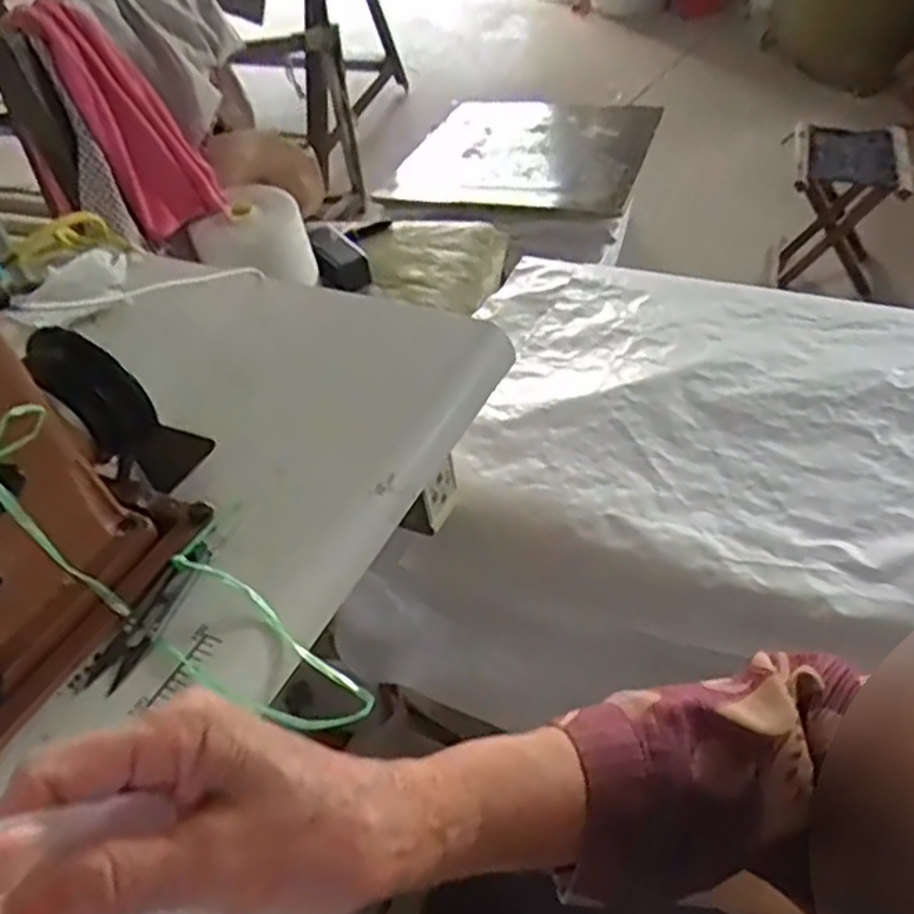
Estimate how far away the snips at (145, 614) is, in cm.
46.4
